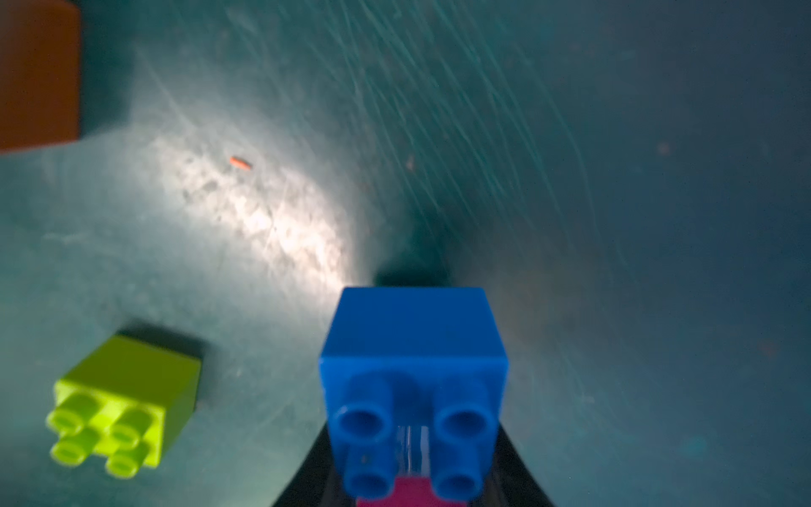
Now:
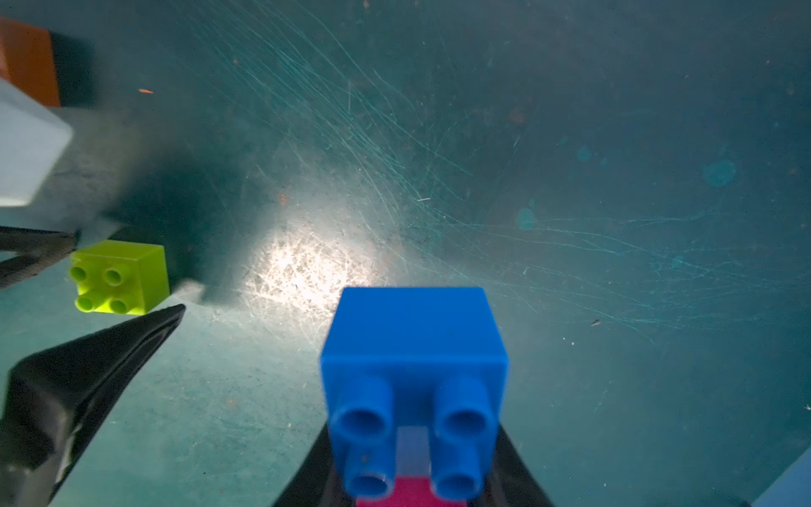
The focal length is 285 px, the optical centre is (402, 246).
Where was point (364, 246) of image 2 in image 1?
hidden
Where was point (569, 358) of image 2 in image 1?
out of view
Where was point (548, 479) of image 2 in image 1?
out of view
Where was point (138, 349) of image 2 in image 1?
moved
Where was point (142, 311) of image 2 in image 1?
[164, 454]
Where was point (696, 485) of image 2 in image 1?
out of view
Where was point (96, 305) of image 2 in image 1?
[96, 446]
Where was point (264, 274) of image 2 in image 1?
hidden
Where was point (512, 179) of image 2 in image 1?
[719, 404]
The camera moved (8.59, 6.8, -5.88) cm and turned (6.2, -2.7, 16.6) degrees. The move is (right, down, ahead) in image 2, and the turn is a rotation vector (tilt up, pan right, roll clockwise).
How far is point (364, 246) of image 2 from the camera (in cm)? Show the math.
In image 1: hidden, so can't triangulate
Estimated depth ≈ 17.0 cm
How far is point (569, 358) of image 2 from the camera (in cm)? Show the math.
In image 1: out of view, so can't triangulate
Estimated depth ≈ 20.4 cm
